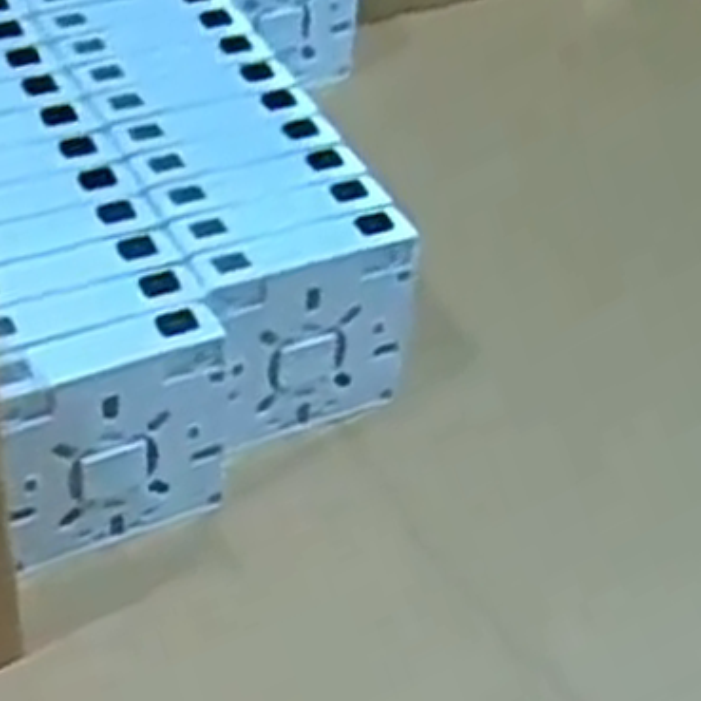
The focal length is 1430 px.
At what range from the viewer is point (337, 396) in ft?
1.867

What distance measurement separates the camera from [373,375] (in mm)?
576

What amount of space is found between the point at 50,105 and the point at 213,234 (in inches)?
3.94

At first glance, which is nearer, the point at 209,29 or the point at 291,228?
the point at 291,228

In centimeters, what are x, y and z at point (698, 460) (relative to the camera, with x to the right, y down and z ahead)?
(12.7, 4.0, 51.8)

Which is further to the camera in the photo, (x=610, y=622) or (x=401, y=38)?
(x=401, y=38)

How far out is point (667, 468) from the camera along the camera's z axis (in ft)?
1.695

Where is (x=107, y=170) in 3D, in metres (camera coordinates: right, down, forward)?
(-0.090, -0.067, 0.540)

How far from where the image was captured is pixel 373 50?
2.703 ft

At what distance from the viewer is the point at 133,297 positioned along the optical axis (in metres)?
0.493

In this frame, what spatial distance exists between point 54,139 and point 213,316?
0.351ft

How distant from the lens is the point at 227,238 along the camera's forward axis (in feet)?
1.703

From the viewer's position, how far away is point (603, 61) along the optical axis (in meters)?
0.740

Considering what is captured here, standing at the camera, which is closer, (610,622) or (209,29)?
(610,622)

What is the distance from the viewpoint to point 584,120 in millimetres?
713

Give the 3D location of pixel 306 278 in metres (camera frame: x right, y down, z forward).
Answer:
(-0.016, -0.026, 0.521)

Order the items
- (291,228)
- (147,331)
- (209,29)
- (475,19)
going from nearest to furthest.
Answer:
1. (147,331)
2. (291,228)
3. (209,29)
4. (475,19)

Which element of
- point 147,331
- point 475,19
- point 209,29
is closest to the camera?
point 147,331

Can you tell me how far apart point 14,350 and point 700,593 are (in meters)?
0.247

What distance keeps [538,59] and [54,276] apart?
0.357m

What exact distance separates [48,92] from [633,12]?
338mm

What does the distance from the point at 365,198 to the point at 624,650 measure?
192 millimetres

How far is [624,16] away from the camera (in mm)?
768
